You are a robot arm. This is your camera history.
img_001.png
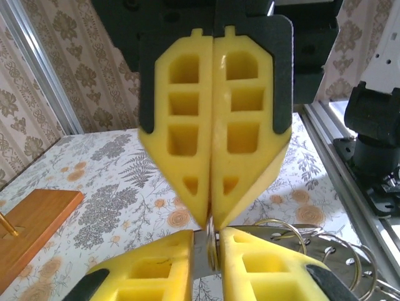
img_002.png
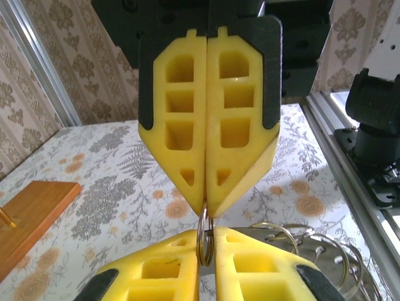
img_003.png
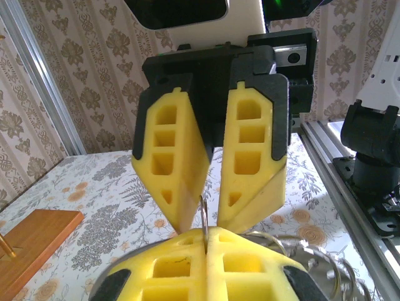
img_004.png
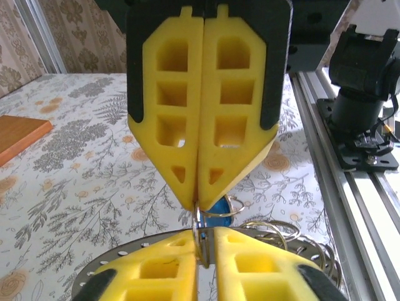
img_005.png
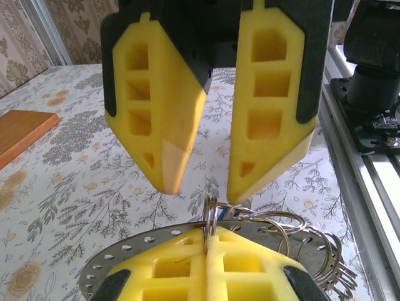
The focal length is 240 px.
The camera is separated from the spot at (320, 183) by 28.3 cm.
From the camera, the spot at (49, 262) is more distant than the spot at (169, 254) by 17.5 cm.
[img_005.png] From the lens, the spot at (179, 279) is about 6.0 cm away.
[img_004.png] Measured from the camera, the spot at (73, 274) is 23.9 cm away.
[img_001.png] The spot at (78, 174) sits 56.3 cm from the camera.
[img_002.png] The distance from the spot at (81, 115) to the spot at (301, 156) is 69.2 cm.
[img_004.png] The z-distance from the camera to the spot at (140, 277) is 6.8 cm.
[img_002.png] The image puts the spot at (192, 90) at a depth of 8.6 cm.
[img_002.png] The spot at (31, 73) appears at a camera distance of 67.8 cm.
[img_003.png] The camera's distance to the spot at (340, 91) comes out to 63.3 cm.
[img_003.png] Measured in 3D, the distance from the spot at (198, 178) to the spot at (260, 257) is 6.4 cm.
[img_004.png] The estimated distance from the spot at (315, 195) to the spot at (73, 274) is 28.2 cm.
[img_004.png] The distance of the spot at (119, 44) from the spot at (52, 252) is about 60.6 cm.
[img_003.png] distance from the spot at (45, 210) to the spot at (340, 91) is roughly 75.3 cm
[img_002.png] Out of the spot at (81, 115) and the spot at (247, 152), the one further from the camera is the spot at (81, 115).
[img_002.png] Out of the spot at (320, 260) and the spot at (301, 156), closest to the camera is the spot at (320, 260).
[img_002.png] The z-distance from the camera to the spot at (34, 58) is 67.1 cm.
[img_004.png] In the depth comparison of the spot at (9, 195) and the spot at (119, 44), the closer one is the spot at (9, 195).
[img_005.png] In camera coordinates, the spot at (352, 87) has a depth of 35.6 cm.
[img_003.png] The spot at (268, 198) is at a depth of 9.9 cm.
